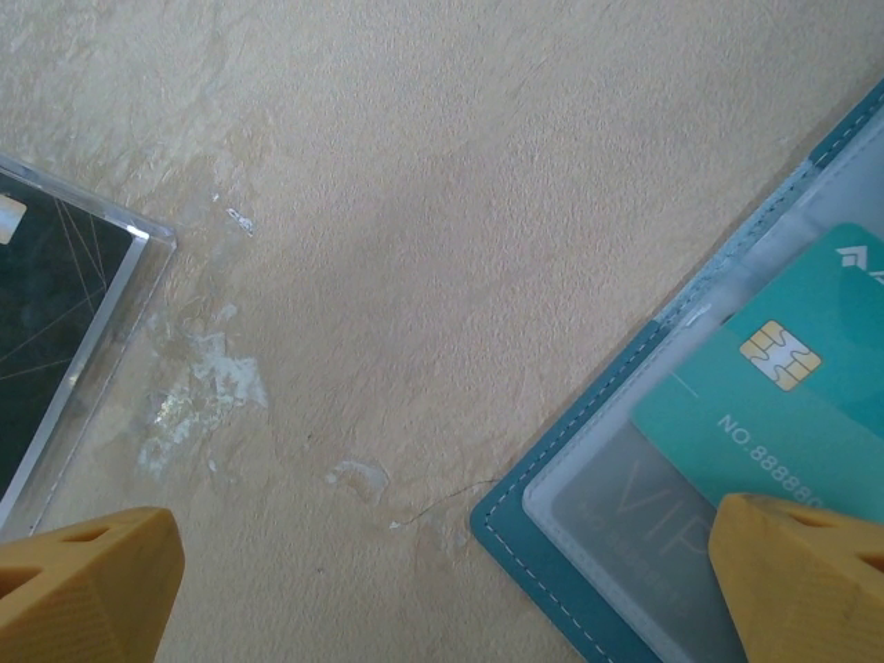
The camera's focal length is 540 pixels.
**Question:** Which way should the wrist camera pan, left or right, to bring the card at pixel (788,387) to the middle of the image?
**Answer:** right

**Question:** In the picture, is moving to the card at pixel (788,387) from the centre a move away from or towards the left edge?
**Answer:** away from

